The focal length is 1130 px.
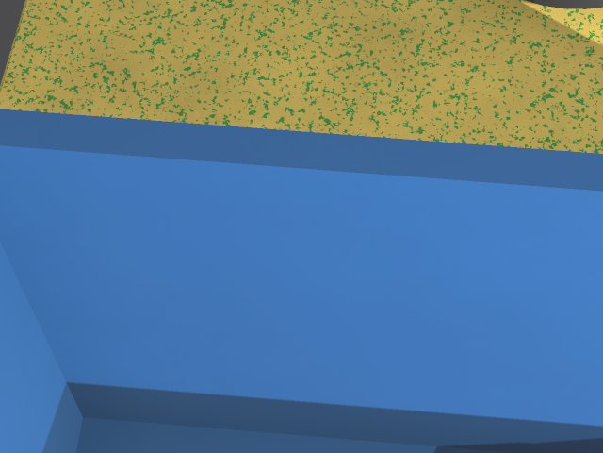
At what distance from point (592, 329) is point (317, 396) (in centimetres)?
12.1

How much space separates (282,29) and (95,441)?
0.787ft

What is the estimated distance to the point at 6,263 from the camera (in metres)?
0.357

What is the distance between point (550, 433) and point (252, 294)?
162mm

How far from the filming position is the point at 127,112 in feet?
1.874

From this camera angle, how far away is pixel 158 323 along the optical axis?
0.394 meters

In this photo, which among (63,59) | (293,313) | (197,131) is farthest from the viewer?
(63,59)

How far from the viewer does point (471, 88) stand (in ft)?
1.906

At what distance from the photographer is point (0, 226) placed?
340 mm

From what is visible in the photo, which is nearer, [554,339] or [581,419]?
[554,339]

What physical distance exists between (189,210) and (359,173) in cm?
5.4

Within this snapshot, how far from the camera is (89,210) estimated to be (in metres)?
0.327

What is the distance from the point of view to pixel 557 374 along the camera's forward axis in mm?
404

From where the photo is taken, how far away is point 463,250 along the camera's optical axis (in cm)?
32.9

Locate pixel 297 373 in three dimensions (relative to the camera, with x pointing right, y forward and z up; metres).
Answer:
(-0.002, 0.424, -0.055)

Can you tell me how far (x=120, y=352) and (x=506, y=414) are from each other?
6.02 inches

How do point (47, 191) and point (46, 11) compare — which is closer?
point (47, 191)

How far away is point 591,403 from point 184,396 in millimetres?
160

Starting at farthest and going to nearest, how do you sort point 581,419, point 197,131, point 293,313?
point 581,419 > point 293,313 > point 197,131

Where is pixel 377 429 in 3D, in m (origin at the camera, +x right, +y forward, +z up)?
(0.032, 0.473, -0.085)

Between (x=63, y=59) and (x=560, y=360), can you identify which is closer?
(x=560, y=360)

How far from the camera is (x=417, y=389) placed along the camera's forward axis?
428 millimetres

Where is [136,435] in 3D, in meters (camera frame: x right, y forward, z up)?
(-0.071, 0.486, -0.090)
